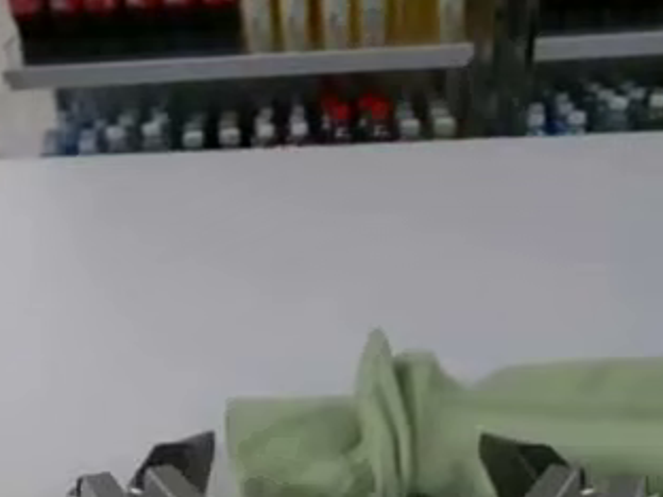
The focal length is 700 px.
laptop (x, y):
Can't see any laptop
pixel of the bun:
Not visible
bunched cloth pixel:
(368, 438)
